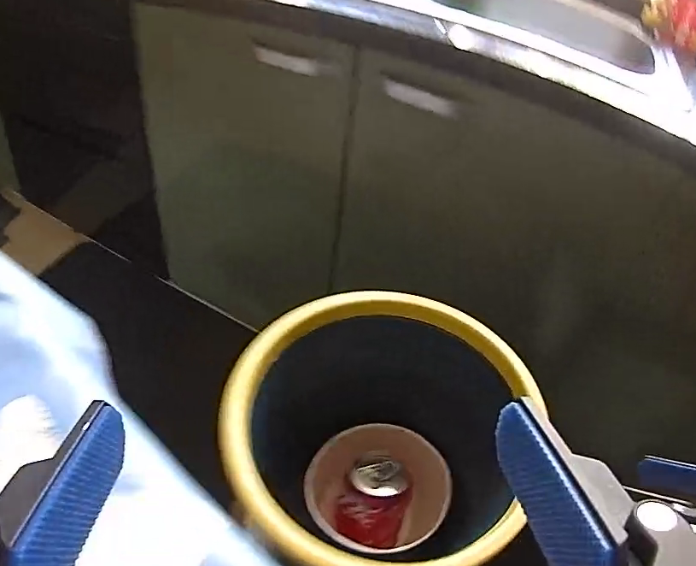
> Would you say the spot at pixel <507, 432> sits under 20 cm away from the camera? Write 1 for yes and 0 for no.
1
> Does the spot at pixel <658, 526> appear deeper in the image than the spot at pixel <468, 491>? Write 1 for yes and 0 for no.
0
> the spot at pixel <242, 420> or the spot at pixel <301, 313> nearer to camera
the spot at pixel <242, 420>
